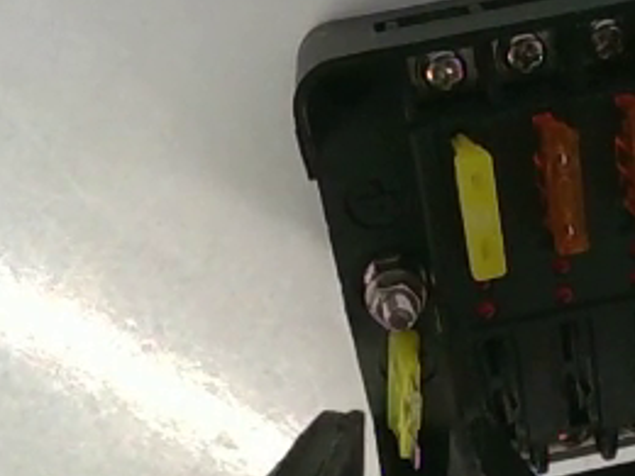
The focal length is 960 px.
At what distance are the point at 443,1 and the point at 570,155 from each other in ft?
0.12

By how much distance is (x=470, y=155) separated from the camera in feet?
0.44

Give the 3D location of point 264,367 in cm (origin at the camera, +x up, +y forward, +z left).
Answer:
(-2.4, 18.1, 1.0)

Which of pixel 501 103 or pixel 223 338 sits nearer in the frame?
pixel 501 103

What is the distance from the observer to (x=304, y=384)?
18.3 cm

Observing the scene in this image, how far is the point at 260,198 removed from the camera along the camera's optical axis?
0.17m

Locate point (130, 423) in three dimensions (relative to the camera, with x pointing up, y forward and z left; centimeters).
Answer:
(-3.6, 18.6, 3.5)

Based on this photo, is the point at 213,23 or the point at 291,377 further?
the point at 291,377

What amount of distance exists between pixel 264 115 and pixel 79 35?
32mm

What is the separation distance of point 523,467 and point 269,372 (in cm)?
7.8

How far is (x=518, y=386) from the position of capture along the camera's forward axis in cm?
15.5

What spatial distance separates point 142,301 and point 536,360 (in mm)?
71

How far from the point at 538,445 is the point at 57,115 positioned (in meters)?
0.10

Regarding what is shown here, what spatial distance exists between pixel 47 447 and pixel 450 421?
8.0 centimetres

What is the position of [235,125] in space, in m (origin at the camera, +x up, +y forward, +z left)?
(0.019, 0.165, 0.013)

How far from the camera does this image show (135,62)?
0.16 meters

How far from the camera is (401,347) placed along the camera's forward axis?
0.504 feet

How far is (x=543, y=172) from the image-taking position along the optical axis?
136 millimetres

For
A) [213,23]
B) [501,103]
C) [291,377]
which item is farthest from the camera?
[291,377]

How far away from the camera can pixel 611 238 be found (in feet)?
0.47

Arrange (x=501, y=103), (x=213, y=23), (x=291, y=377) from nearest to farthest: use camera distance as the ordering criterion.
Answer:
(x=501, y=103) → (x=213, y=23) → (x=291, y=377)

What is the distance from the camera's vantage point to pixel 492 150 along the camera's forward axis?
13.9 centimetres
